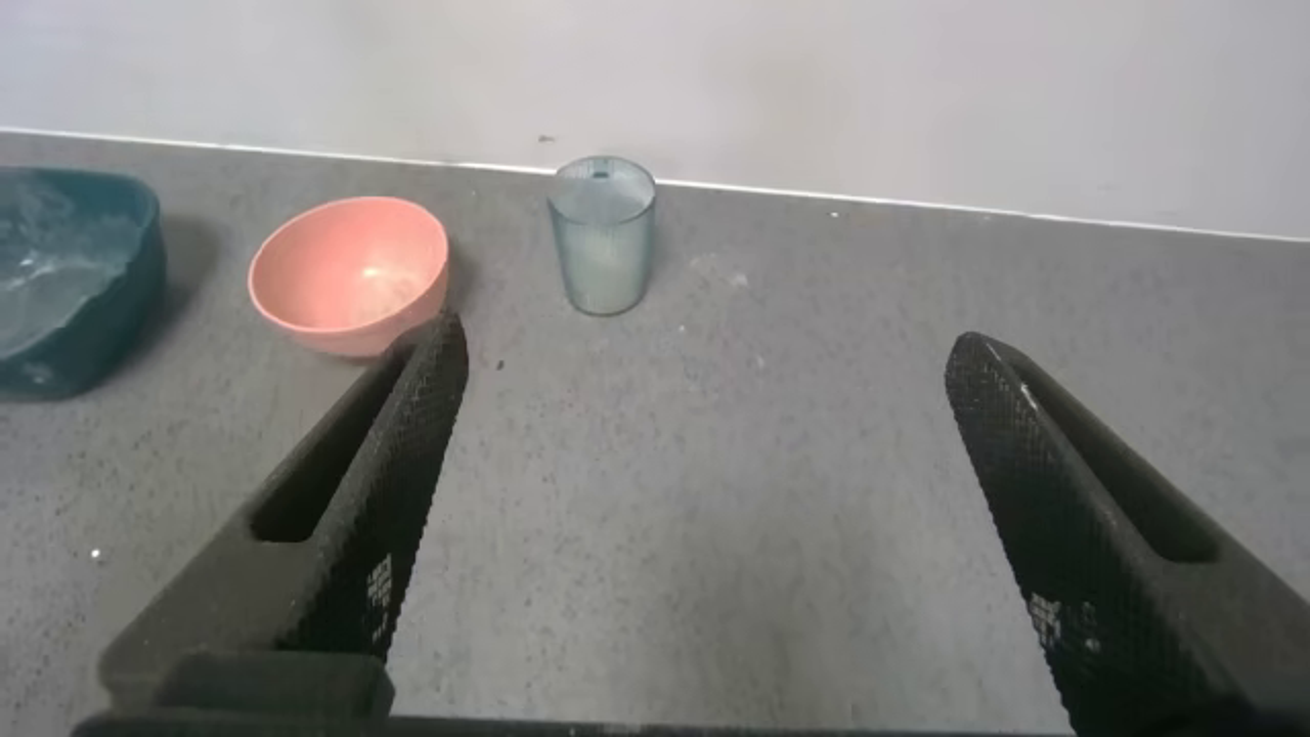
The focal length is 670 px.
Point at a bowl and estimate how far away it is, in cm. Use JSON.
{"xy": [351, 275], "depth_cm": 56.4}
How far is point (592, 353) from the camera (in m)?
0.552
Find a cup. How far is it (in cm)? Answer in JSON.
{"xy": [604, 234], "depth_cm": 49.2}
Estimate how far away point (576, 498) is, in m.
0.470
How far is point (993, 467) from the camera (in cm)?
10.4
